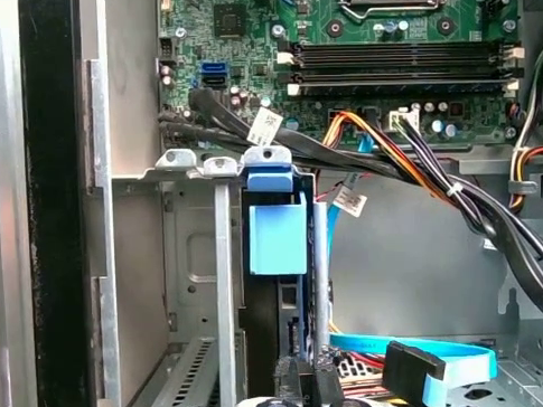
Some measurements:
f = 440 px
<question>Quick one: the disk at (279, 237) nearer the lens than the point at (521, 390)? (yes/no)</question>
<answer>yes</answer>
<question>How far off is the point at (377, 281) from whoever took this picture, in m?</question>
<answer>0.327 m</answer>
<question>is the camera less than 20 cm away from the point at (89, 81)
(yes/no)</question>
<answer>yes</answer>
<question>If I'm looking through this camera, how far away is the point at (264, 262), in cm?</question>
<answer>16.6 cm</answer>
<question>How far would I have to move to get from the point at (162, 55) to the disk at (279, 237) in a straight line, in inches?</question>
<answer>7.4 in</answer>
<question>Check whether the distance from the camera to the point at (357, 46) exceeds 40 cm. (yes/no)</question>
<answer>no</answer>
